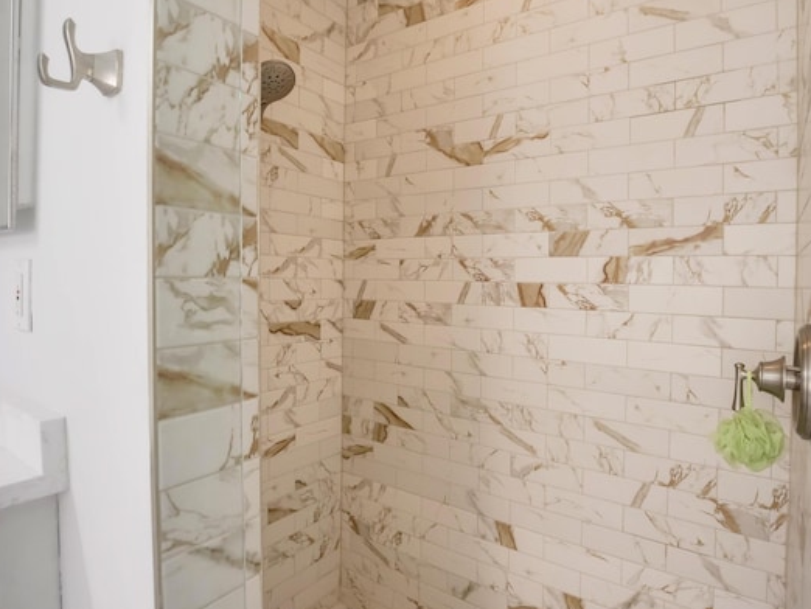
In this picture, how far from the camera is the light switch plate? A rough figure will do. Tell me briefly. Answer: About 91 cm.
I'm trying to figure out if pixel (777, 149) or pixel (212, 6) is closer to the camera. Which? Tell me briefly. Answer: Pixel (212, 6), I think.
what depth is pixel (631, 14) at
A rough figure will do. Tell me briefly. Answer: 117 cm.
